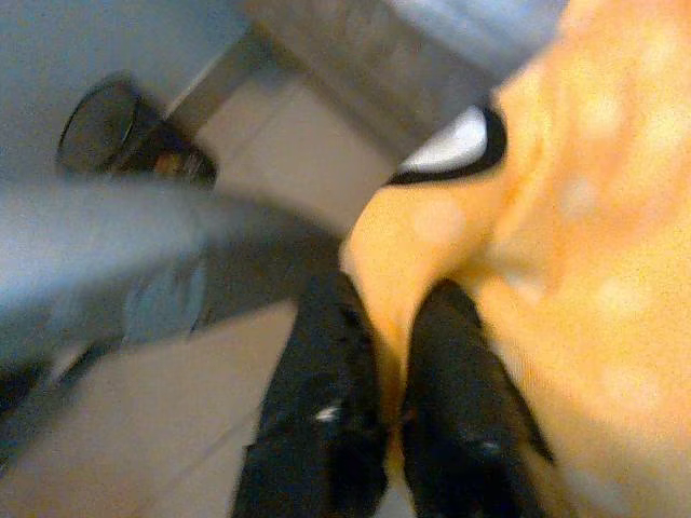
Please tell me the depth of the surface at (554, 421) as seen from the camera. (Unit: cm) Reply in plain English. The surface at (554, 421) sits 7.5 cm from the camera.
the surface at (183, 446) or the surface at (444, 485) nearer to camera
Reply in plain English. Depth-wise, of the surface at (183, 446) and the surface at (444, 485), the nearer is the surface at (444, 485).
distance the surface at (183, 446) and the surface at (90, 382)
(Unit: cm) Reply in plain English. Between the surface at (183, 446) and the surface at (90, 382), the distance is 30.5 cm.
In terms of depth, which comes first from the camera: the surface at (90, 382) or the surface at (615, 395)? Reply in plain English. Comparing how far the surface at (90, 382) and the surface at (615, 395) are from the camera, the nearer is the surface at (615, 395).
What depth would a depth sensor at the camera report for the surface at (367, 255), in cm? Reply in plain English. From the lens, the surface at (367, 255) is about 8.1 cm away.
How far back from the lens is the surface at (537, 334), in cm? Reply in plain English. From where the picture was taken, the surface at (537, 334) is about 8.4 cm away.
